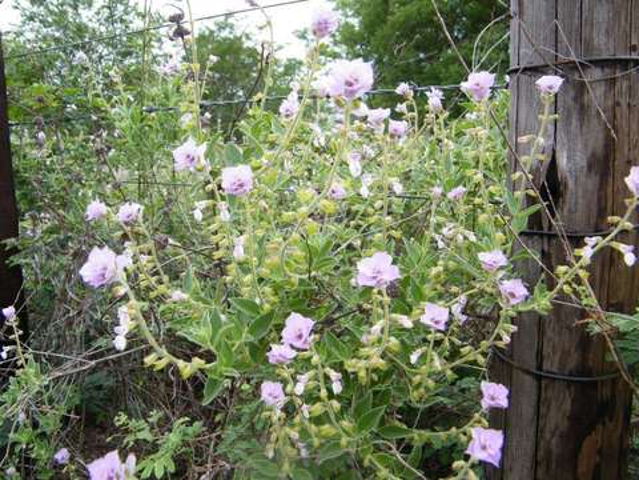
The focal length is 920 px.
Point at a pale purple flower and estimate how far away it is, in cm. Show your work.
Pixel: (350, 79)
Endpoints: (329, 84), (372, 72)
Size in pixels = √((372 - 329)² + (84 - 72)²) = 45 px
True size ≈ 4.0 cm
Distance from the camera = focal length × true size / size in pixels = 920 × 4.0 / 45 = 81.8 cm
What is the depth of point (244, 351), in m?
0.927
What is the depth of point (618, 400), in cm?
103.7
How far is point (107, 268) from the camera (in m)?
0.838
